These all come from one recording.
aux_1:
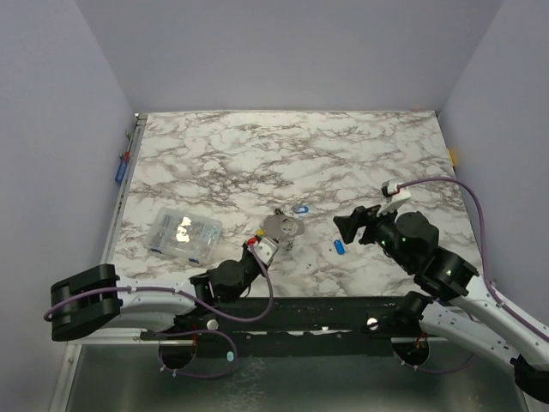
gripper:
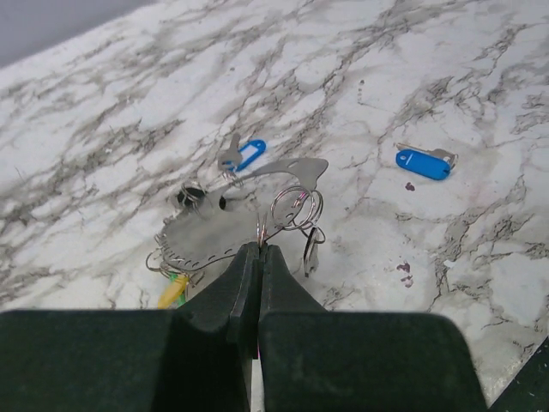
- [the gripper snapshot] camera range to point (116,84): 45.1 cm
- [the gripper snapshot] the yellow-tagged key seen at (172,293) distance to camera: 26.0 cm
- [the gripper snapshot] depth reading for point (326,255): 27.2 cm
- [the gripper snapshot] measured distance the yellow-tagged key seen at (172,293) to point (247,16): 44.3 cm
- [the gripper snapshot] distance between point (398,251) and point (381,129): 14.0 cm
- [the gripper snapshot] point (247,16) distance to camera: 51.4 cm
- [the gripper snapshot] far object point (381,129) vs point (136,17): point (136,17)
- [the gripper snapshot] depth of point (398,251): 26.6 cm
